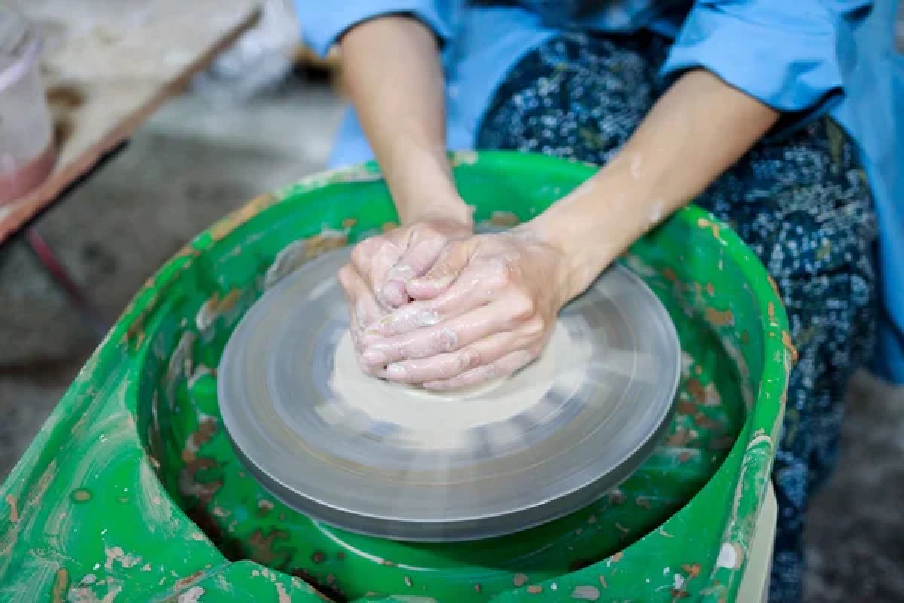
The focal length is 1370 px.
The depth of the spinning wheel disc at (445, 434) is 0.895 metres.
Seen from the camera, the spot at pixel (401, 12) lies at a depth of 1.117 metres.
Seen from the camera, the spot at pixel (315, 30) lies at a depth of 1.113 metres.
As far as I can tell, the spot at pixel (433, 186) is 0.998 metres from the camera.
